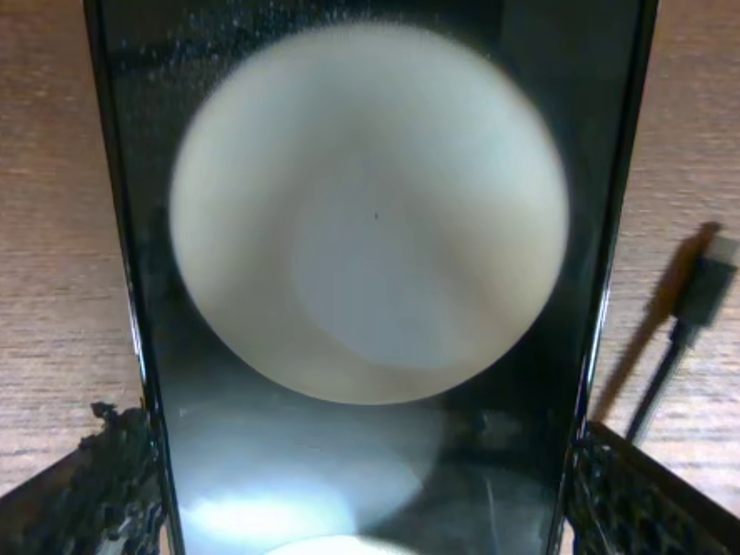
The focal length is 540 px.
Lining my fingers up with the phone at (429, 474) takes a sideways move of 0.4 inches right.
The phone at (429, 474) sits 3.5 inches from the camera.
